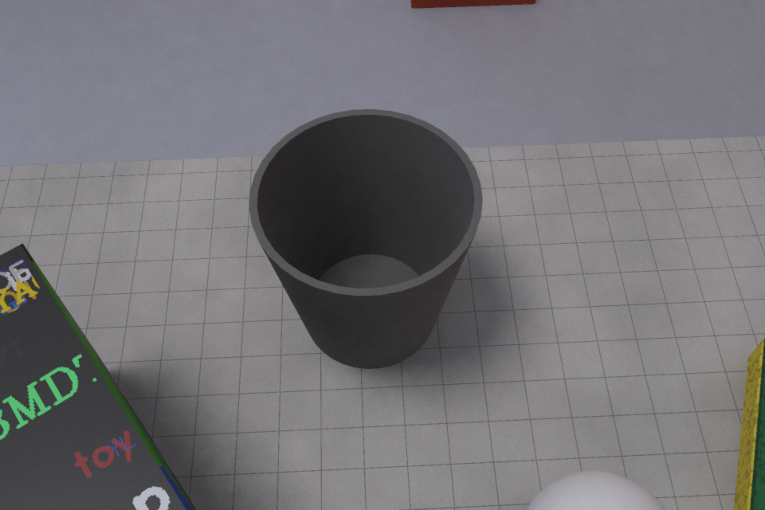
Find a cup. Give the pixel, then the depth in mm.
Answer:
(366, 229), 373 mm

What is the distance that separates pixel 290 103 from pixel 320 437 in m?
1.278

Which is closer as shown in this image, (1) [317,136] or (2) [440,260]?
(1) [317,136]

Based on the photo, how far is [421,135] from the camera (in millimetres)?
324

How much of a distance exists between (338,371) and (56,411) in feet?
0.460

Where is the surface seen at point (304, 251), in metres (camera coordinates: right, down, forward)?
(-0.034, -0.002, 0.358)

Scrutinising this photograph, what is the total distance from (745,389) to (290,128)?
1.252 meters

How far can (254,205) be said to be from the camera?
11.82 inches

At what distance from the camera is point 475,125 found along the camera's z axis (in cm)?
152.2

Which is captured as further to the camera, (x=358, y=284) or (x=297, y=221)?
(x=358, y=284)

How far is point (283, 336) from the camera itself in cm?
36.7

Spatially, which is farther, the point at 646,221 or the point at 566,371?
the point at 646,221

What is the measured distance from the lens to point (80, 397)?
24.3 centimetres

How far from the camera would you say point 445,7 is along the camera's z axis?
1.703 m

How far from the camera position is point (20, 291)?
26.3cm

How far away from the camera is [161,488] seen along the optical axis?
0.228 metres

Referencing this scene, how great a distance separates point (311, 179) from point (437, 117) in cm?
122.4

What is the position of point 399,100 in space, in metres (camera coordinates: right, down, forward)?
(0.033, -0.295, 1.558)
